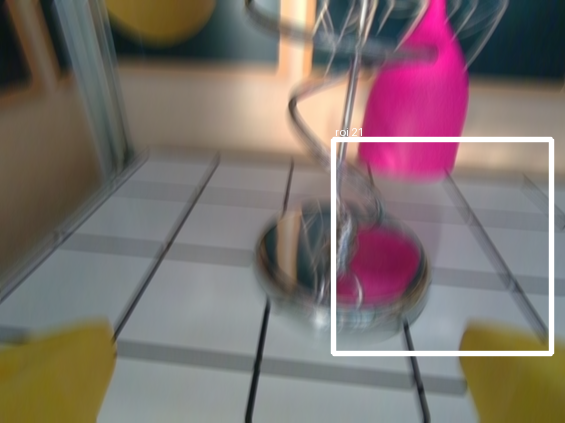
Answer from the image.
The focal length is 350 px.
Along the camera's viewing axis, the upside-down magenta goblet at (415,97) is 10.0 inches out.
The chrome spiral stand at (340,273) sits 10.6 inches from the camera.
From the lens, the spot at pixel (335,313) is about 9.3 inches away.
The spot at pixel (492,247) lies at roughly 13.0 inches from the camera.
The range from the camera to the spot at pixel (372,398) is 8.0 inches.
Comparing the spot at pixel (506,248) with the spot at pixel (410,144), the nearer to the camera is the spot at pixel (410,144).
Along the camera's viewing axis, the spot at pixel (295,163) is 19.9 inches out.
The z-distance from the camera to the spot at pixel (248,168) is 17.8 inches.
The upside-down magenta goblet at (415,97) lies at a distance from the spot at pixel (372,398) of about 8.1 inches.
